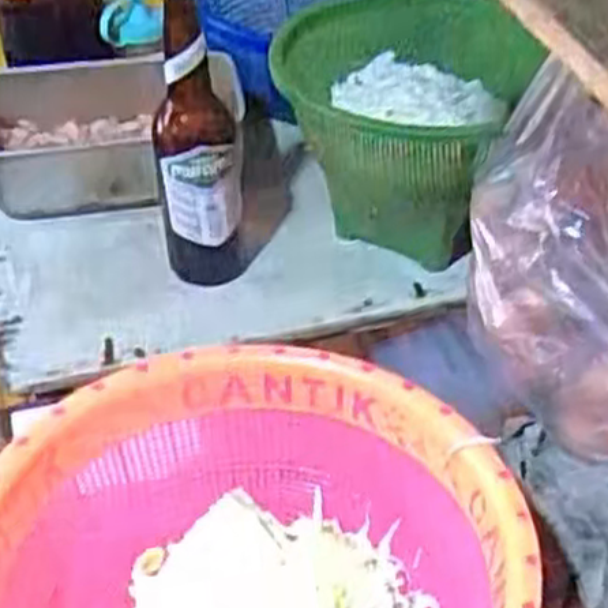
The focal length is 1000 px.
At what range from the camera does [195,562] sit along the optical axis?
694 millimetres

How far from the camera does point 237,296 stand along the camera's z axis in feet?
3.10

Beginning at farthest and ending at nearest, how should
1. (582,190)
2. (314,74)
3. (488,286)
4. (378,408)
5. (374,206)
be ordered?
(314,74), (374,206), (488,286), (582,190), (378,408)

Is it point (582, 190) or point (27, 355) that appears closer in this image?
point (582, 190)

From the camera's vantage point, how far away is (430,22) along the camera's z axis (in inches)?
41.07

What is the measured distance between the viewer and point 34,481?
1.997 ft

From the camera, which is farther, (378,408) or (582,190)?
(582,190)

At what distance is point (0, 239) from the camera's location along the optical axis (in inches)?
39.53

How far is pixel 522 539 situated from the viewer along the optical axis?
558 mm

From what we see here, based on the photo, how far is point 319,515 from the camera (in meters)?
0.70

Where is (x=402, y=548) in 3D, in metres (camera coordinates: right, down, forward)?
(0.068, 0.170, 0.682)

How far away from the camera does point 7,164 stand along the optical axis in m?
0.99

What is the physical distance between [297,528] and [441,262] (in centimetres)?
35.8

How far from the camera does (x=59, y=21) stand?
1116 millimetres

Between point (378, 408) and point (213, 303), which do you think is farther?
point (213, 303)

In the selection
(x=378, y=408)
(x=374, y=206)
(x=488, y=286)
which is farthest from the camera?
(x=374, y=206)

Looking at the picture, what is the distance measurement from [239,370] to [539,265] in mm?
243

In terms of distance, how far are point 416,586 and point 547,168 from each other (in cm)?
33.2

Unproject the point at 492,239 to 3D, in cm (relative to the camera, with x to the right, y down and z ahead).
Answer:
(15.5, -5.3, 81.4)

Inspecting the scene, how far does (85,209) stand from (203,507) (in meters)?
0.43

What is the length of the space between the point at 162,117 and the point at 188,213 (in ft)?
0.28

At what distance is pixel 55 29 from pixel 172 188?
351 mm

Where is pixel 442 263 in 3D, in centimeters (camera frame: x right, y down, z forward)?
(13.4, -3.9, 96.4)
